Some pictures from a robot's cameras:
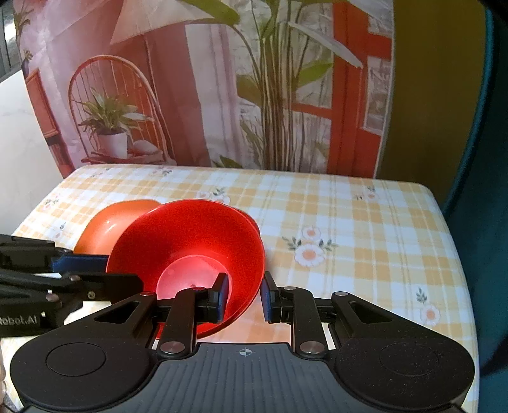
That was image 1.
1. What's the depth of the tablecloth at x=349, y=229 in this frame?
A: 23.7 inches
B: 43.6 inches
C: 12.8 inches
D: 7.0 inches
C
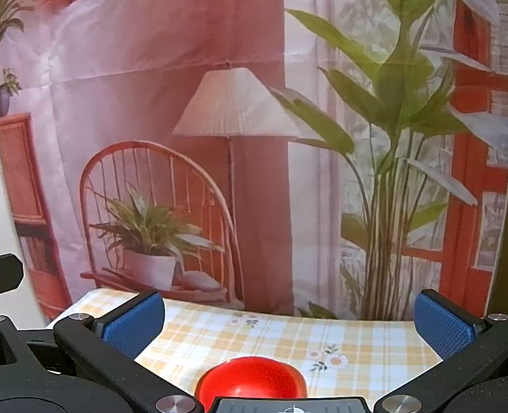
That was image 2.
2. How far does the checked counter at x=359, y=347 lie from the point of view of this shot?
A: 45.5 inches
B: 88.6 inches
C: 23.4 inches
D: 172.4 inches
C
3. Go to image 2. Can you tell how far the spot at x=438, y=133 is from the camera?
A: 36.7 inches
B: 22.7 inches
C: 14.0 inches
B
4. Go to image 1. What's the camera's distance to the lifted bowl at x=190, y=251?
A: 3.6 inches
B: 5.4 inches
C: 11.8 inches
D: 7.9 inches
D
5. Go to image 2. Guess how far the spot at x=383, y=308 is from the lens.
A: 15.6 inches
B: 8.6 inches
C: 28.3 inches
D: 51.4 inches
C
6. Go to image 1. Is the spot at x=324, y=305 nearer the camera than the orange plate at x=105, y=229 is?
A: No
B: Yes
B
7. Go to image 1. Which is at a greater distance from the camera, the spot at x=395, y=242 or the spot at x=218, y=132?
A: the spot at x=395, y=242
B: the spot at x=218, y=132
B
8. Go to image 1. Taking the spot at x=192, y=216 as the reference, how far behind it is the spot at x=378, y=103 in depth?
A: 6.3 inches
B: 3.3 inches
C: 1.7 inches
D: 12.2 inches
A
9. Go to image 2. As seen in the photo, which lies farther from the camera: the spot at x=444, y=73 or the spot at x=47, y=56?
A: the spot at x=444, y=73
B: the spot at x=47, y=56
B
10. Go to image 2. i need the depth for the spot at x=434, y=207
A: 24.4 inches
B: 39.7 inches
A
